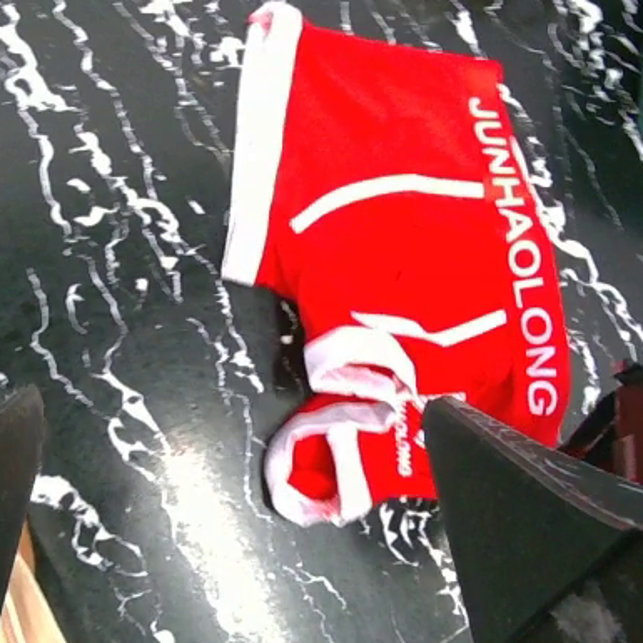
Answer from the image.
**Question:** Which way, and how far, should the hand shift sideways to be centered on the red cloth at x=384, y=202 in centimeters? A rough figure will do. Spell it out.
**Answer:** right by eight centimetres

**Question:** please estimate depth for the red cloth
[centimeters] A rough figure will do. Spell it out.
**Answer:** thirty-nine centimetres

